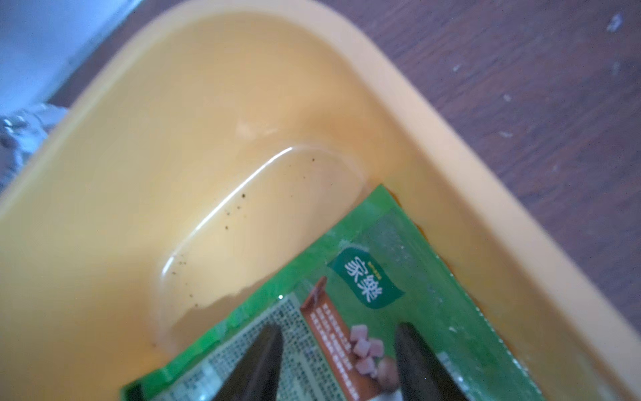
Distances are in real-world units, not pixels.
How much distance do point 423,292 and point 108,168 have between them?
0.434 feet

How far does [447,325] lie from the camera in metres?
0.090

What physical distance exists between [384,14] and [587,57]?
86 mm

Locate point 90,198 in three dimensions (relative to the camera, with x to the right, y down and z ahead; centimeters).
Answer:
(-9.3, -0.1, 8.7)

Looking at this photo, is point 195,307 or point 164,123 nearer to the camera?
point 164,123

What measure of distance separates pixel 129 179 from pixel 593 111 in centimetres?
18.8

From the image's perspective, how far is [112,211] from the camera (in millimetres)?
96

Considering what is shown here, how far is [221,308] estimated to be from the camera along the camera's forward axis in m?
0.117

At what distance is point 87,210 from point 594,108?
0.668 feet

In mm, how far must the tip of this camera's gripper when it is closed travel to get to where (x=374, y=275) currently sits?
28

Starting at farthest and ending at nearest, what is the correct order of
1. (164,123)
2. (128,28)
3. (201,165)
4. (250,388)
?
(128,28) > (201,165) > (164,123) > (250,388)

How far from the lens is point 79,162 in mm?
79

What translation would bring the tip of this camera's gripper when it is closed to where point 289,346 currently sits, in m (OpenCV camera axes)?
(-0.019, 0.011, 0.007)

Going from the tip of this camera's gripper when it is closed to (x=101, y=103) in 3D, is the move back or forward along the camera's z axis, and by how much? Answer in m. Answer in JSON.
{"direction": "back", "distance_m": 0.021}

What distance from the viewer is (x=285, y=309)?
0.105 metres

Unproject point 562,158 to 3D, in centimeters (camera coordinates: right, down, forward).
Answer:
(9.3, -1.6, 8.9)

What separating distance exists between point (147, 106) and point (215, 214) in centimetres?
5.6

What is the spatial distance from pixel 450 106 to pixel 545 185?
0.158 feet

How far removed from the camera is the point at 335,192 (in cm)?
10.7

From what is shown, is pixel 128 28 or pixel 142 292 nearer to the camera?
pixel 142 292

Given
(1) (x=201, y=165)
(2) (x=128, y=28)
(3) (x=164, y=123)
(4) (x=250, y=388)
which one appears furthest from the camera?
(2) (x=128, y=28)

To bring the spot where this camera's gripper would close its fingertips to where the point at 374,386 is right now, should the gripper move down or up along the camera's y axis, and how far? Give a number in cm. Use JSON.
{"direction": "down", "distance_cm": 2.1}

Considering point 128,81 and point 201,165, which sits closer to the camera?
point 128,81

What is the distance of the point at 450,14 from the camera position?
0.104 metres

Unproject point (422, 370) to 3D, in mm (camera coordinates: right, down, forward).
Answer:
(28, 48, 68)

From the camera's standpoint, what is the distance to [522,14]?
0.097 meters

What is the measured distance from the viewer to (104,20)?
160 millimetres
